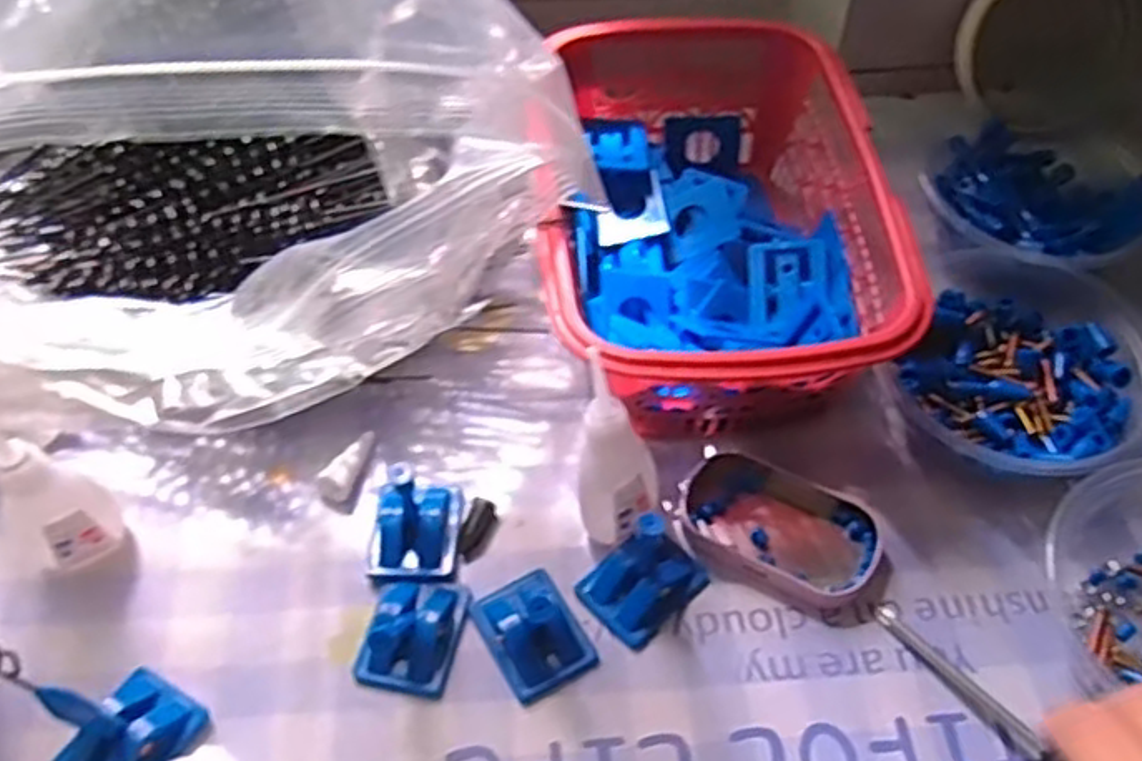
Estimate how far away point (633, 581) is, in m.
0.35
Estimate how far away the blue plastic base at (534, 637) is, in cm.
36.6
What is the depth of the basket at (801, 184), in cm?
44.5
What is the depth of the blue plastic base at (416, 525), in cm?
38.8
